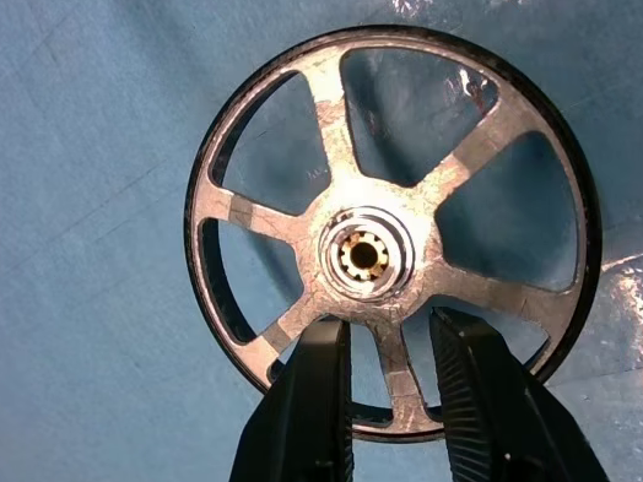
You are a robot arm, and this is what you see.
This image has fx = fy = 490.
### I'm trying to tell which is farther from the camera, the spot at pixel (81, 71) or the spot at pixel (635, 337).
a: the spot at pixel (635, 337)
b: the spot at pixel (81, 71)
b

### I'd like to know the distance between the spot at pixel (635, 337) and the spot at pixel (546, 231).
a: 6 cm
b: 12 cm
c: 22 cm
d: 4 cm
d

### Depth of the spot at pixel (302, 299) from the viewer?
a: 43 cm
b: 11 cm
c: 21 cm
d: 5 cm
b

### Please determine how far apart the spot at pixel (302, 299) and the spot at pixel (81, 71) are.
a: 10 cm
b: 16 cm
a

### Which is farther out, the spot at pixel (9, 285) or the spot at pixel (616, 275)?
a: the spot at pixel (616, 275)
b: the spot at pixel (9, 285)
b

